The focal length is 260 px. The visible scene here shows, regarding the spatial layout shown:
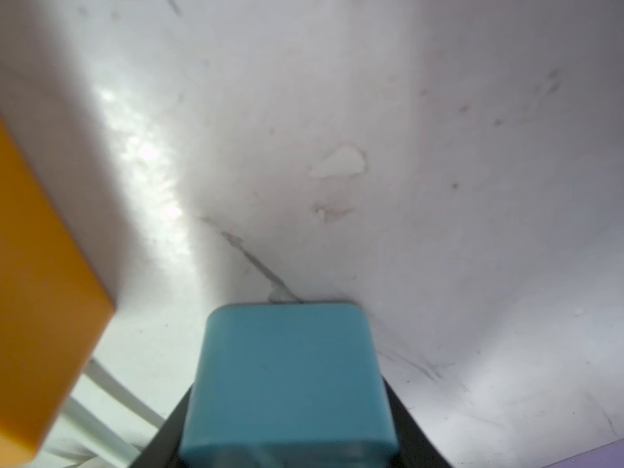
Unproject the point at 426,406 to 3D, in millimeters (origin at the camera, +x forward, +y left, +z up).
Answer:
(138, -57, -81)

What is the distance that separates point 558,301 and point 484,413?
0.097 meters

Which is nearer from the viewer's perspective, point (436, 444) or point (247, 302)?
point (247, 302)

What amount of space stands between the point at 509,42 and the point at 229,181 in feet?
0.168

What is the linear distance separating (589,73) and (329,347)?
0.071 metres

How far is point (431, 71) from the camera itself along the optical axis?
0.145ft

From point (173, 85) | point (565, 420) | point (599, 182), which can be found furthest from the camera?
point (565, 420)

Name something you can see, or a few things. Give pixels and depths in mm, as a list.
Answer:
- teal plastic power strip [288,352]: 66 mm

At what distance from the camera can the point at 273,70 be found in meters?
0.040

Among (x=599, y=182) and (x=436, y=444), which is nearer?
(x=599, y=182)

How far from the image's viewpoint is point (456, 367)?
11.4 cm

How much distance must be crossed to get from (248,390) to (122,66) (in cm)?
6.4

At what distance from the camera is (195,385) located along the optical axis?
6.2cm

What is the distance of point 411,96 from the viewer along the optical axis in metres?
0.046

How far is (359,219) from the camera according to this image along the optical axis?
0.060m

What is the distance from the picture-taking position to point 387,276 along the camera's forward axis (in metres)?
0.074

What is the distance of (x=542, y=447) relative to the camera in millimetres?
222

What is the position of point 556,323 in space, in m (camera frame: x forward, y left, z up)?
(0.101, -0.087, -0.030)
